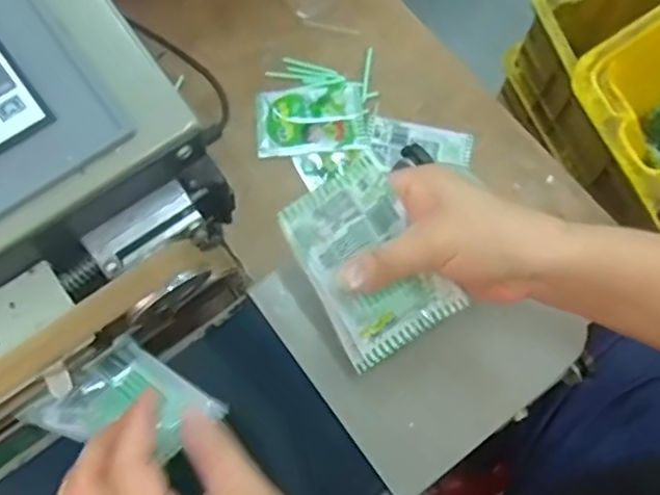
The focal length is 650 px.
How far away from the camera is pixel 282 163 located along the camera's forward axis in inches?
23.53

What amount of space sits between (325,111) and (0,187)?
373 mm

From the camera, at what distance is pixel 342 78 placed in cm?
61.9

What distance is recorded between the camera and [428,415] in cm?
38.7

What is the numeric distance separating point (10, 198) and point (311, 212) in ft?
0.460

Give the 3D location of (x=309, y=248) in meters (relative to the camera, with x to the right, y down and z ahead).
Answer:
(-0.011, 0.000, 0.343)

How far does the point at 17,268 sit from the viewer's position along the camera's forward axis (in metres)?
0.299

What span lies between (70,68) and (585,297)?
271 mm

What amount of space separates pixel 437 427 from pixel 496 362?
0.190 ft

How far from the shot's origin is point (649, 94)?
32.42 inches

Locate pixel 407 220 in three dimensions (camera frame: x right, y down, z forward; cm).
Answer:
(4.2, -1.4, 35.1)

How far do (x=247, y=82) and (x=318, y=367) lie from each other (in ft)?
1.119

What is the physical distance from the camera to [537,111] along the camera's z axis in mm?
807

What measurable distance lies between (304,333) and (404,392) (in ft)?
0.228

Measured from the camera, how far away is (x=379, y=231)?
1.139 feet

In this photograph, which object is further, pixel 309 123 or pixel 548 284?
pixel 309 123

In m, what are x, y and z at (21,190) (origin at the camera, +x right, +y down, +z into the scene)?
(-0.132, -0.024, 0.276)

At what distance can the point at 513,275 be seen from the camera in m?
0.326

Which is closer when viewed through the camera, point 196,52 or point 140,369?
point 140,369

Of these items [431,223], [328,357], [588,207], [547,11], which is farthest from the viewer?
[547,11]

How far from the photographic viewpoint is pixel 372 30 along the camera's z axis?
2.099 ft

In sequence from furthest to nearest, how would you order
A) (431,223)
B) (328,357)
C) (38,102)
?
1. (328,357)
2. (431,223)
3. (38,102)

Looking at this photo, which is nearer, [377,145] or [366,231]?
[366,231]
